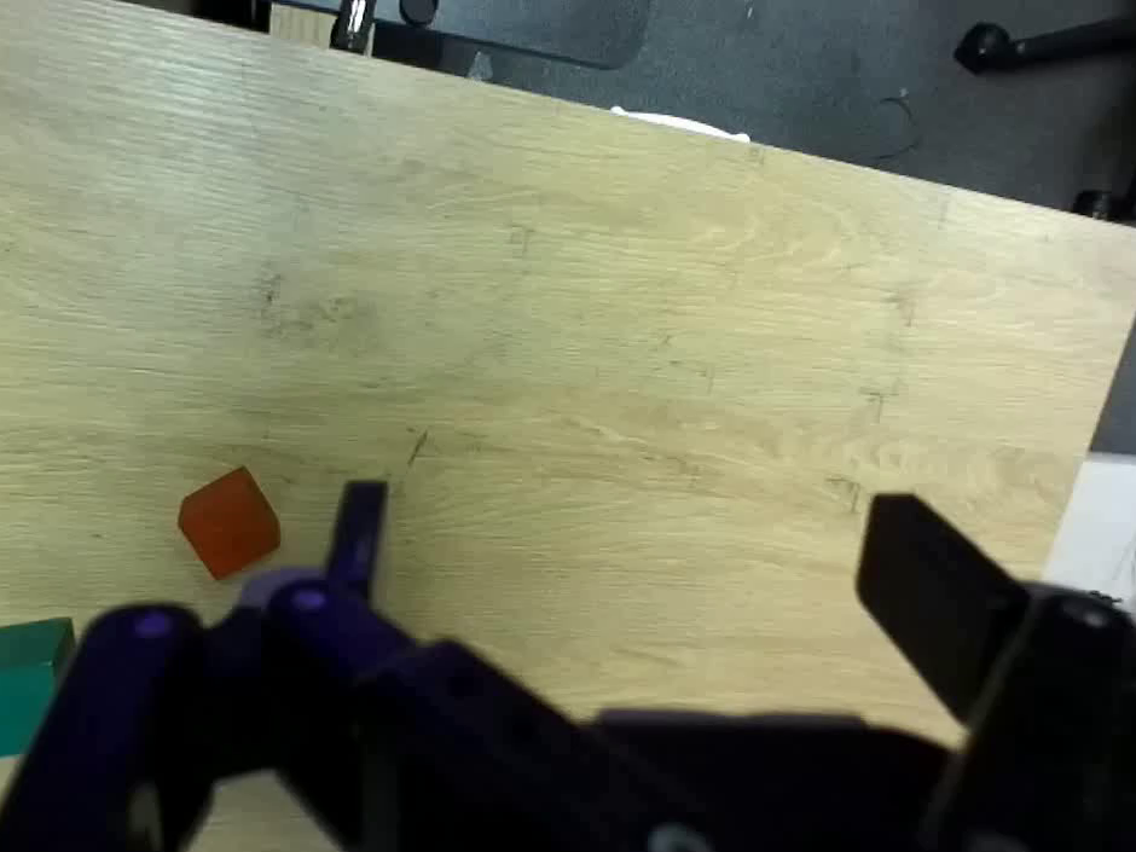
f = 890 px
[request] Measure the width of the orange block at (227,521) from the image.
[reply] Just about 0.047 metres.
